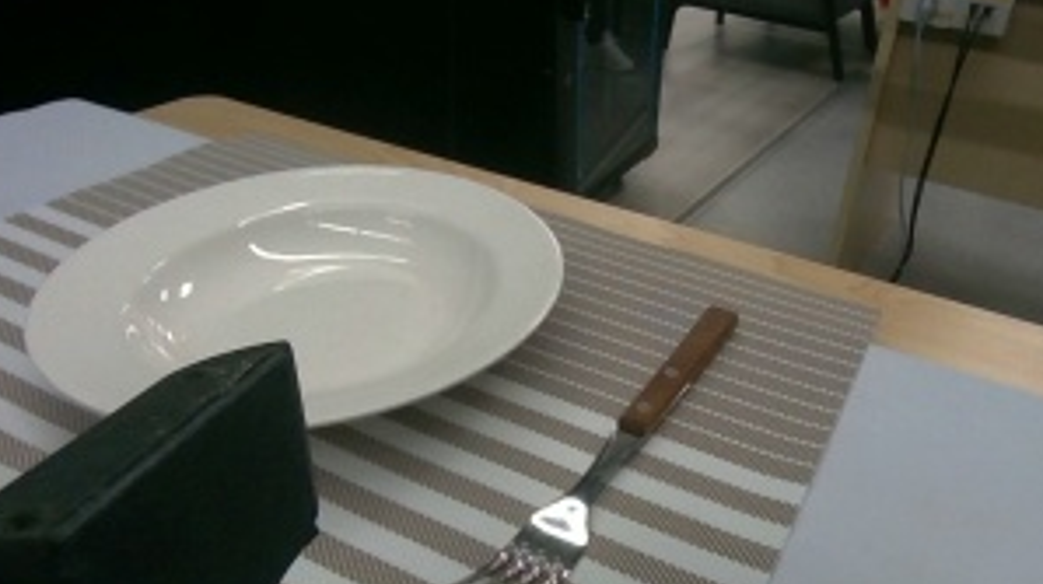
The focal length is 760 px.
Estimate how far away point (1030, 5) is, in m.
1.220
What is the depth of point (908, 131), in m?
1.399
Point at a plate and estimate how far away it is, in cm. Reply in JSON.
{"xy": [383, 267], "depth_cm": 38.3}
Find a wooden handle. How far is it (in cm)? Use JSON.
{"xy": [687, 361], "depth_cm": 33.4}
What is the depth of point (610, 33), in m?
1.748
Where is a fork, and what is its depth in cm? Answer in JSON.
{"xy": [523, 575], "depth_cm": 25.2}
